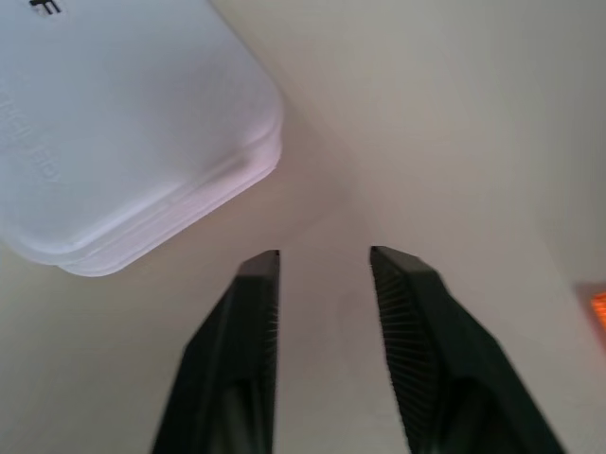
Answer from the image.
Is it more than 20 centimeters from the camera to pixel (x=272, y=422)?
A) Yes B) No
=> B) No
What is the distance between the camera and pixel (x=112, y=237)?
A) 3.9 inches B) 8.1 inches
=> A) 3.9 inches
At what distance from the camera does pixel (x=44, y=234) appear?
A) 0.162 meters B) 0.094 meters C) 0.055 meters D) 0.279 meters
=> B) 0.094 meters
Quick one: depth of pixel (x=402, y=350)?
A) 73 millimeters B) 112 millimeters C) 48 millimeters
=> A) 73 millimeters
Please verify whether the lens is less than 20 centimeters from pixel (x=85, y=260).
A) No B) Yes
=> B) Yes
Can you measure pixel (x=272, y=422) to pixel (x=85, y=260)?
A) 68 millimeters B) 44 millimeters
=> A) 68 millimeters
